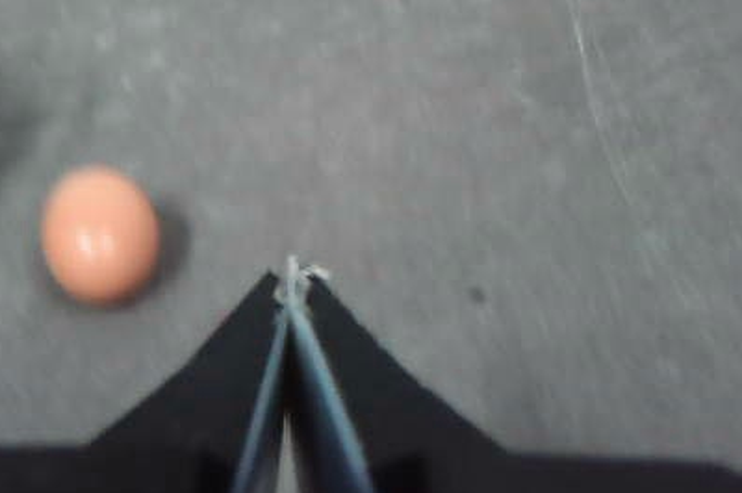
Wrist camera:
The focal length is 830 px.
1. Would the egg at <101, 228> remain out ahead of the end effector after it moves 0.11 meters forward? True or false?
True.
2. Is the gripper to the left of the egg at <101, 228> in the image? True or false?
False.
